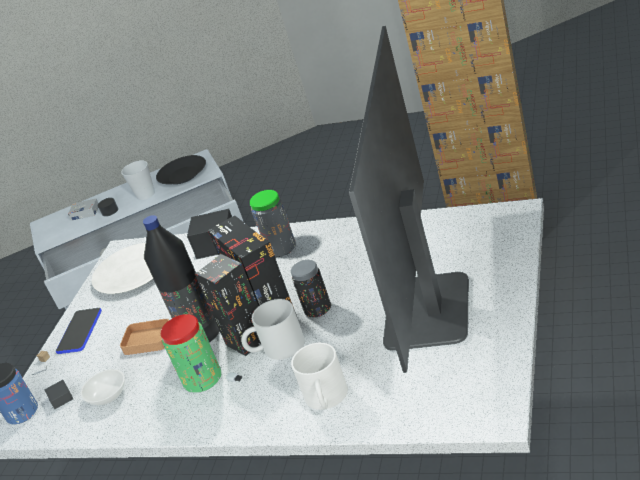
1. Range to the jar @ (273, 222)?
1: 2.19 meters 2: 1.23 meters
1
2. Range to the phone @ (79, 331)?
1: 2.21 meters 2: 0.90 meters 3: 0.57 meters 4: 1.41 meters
1
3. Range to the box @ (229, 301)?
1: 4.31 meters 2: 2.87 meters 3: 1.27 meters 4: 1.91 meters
4
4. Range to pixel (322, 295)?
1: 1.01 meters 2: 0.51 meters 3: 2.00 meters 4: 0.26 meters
3
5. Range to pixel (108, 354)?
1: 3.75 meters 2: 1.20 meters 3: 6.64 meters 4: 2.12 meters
4
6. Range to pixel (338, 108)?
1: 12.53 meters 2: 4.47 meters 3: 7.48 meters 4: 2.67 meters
2
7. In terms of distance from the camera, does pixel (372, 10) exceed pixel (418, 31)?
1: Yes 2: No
1
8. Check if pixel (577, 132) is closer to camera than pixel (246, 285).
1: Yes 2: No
2
